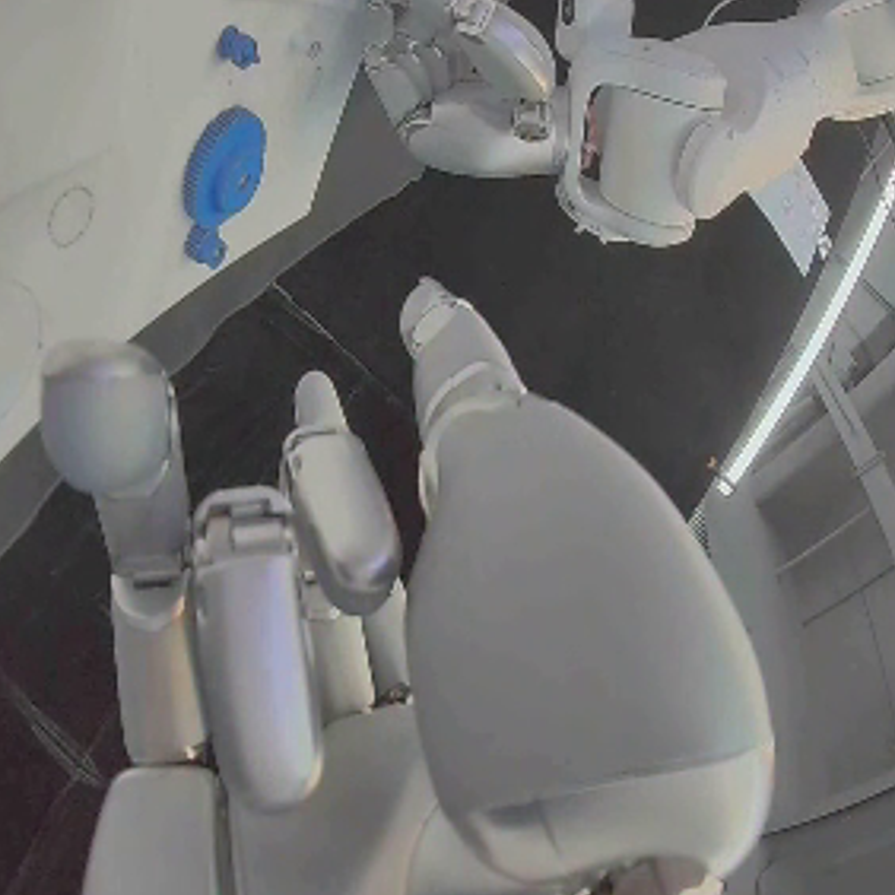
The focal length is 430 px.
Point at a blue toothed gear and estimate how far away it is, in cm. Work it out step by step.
Position in the image: (223, 176)
Edge pixels: (187, 249), (252, 112)
Size in pixels = sqrt((252 - 187)**2 + (249 - 112)**2) = 152 px
Physical size ~ 7.6 cm
Distance from the camera = focal length * physical size / size in pixels = 430 * 7.6 / 152 = 21.5 cm
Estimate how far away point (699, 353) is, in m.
1.000
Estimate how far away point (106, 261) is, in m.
0.163
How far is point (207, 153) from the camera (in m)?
0.183
